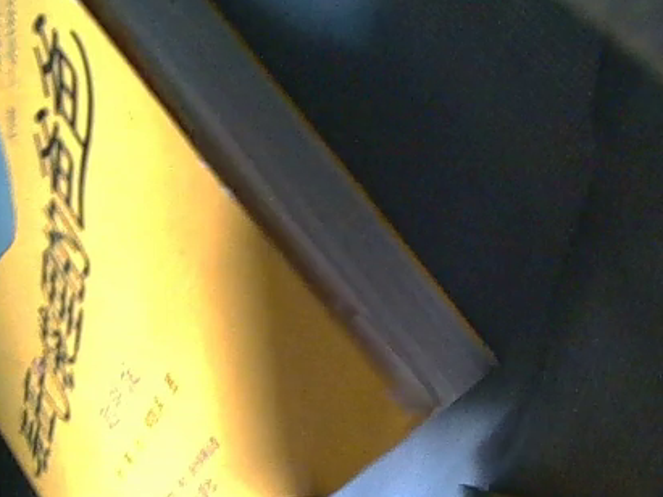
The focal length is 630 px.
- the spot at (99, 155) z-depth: 10.2 cm
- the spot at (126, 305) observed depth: 11.1 cm
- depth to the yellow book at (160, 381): 11.2 cm
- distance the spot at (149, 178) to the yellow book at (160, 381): 3.8 cm
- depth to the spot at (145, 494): 13.1 cm
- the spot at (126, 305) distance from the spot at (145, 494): 4.5 cm
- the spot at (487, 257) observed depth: 8.4 cm
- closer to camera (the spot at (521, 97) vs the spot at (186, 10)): the spot at (521, 97)
